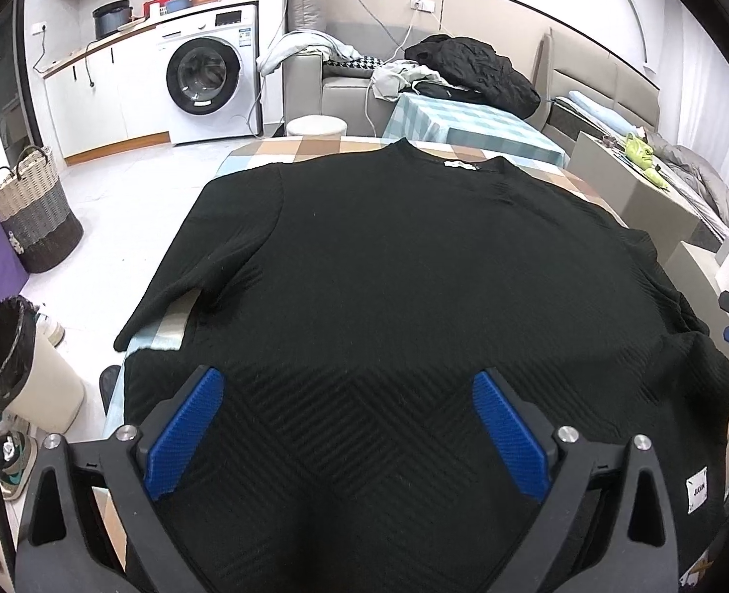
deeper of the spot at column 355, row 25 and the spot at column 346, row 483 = the spot at column 355, row 25
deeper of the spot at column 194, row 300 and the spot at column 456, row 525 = the spot at column 194, row 300
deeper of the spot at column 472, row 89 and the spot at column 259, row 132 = the spot at column 259, row 132
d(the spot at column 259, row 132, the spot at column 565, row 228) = 192.8 cm
